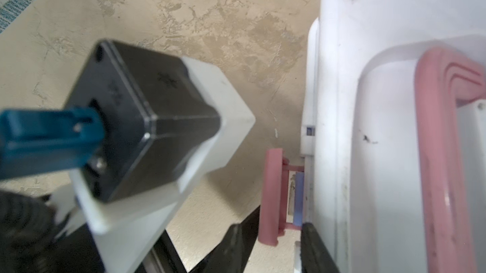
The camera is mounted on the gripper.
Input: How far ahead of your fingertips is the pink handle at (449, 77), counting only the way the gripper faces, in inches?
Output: Close to 0.8 inches.
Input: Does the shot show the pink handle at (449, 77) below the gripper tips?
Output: No.
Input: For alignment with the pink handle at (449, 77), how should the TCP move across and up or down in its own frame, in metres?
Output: The alignment correction needed for the pink handle at (449, 77) in the gripper's own frame is 0.068 metres right and 0.060 metres up.
